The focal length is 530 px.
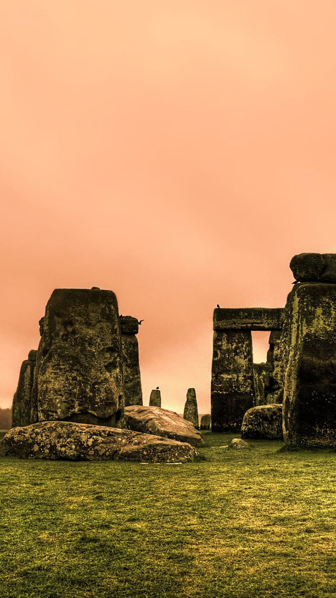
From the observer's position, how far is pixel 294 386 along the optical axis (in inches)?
301

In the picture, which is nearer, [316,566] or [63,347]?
[316,566]

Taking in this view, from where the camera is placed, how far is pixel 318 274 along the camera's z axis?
811 cm

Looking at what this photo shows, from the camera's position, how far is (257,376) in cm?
2141

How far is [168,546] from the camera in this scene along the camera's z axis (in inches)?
122

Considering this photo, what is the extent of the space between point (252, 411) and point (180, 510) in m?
6.82

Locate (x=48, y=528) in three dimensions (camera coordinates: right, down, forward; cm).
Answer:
(-77, 149, 343)

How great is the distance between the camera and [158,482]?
15.9 feet

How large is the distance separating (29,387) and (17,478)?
12.0 metres

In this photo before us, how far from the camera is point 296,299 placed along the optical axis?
7953mm

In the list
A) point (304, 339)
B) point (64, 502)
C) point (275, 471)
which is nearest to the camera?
point (64, 502)

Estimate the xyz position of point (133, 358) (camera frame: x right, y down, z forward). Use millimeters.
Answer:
(-1090, 1867, 16500)

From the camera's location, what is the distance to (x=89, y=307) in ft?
29.5

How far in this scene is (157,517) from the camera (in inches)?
145

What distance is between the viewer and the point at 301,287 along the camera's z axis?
7949 mm

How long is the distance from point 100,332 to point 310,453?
151 inches

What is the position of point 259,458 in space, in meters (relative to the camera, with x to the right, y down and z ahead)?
(1.18, 2.05, 6.83)

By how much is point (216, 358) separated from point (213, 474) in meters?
9.69

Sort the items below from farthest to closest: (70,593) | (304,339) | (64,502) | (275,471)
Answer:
(304,339), (275,471), (64,502), (70,593)

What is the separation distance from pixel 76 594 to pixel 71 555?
500mm

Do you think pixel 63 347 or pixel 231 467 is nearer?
pixel 231 467

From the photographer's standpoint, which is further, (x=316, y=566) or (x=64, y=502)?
(x=64, y=502)

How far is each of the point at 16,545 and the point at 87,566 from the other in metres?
0.57
